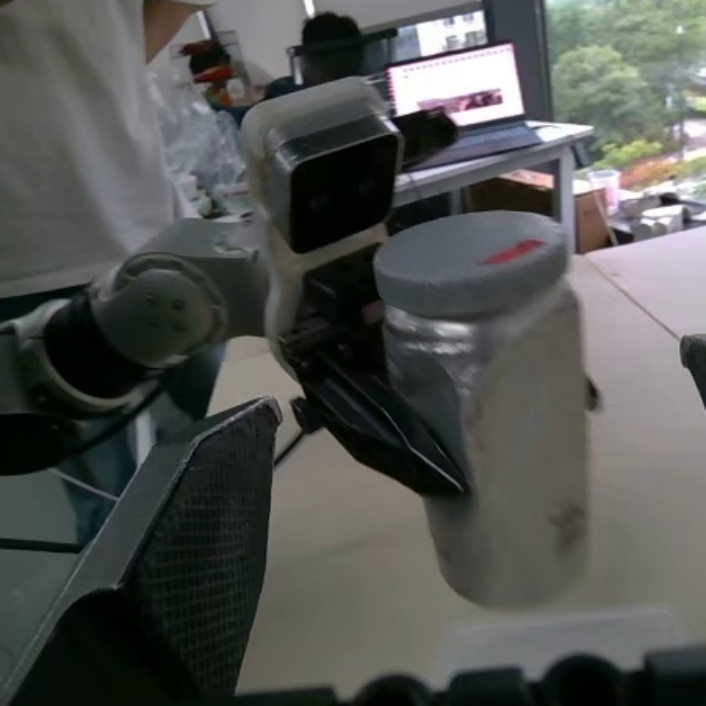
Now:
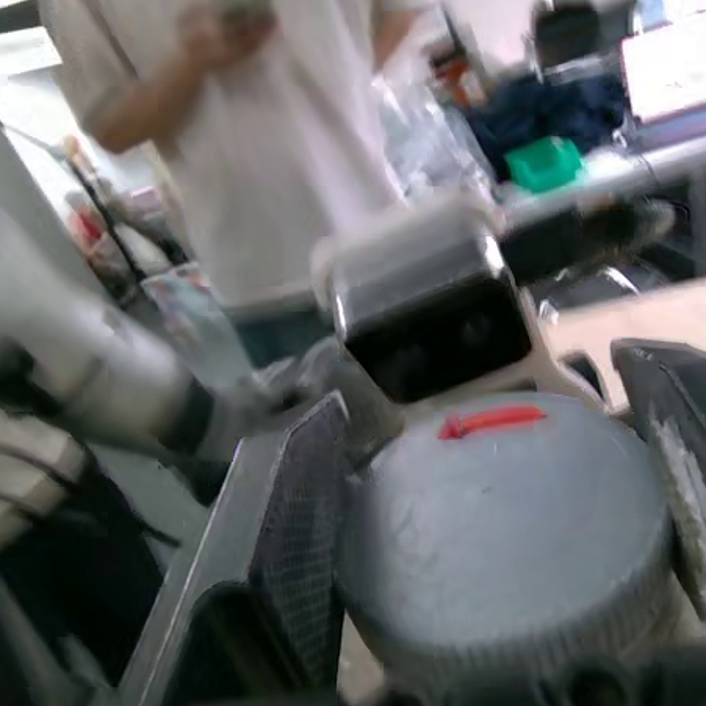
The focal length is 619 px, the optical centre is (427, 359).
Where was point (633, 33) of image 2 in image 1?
[396, 63]
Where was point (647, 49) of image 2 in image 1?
[413, 77]
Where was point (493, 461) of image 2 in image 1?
moved
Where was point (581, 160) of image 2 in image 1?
hidden
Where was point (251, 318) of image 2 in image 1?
out of view
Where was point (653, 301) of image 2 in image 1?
hidden
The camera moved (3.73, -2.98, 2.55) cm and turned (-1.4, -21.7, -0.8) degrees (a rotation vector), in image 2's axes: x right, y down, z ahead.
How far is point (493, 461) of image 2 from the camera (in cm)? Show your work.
In image 1: it moved, so can't triangulate
Depth by eye ≈ 9.6 cm
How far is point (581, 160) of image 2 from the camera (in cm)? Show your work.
In image 1: hidden, so can't triangulate
Depth by eye ≈ 133.7 cm
